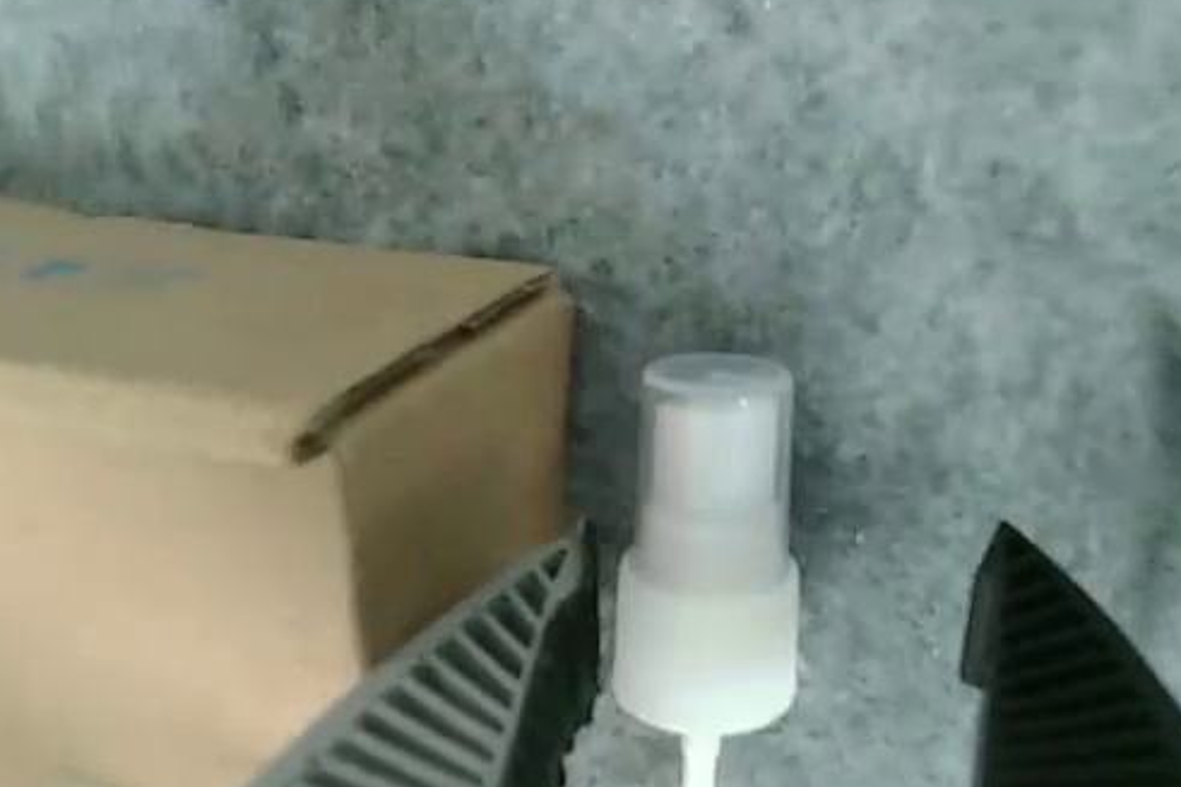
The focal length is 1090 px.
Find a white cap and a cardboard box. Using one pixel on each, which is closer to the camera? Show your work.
White cap: at (703, 667), depth: about 13.1 cm
Cardboard box: at (239, 458), depth: about 10.4 cm
Depths: 10.4 < 13.1
Closer: cardboard box
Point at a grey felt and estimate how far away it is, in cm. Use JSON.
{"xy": [1078, 152], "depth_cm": 12.5}
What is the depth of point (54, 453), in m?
0.118
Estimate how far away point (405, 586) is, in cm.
12.1
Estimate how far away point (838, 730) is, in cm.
15.3
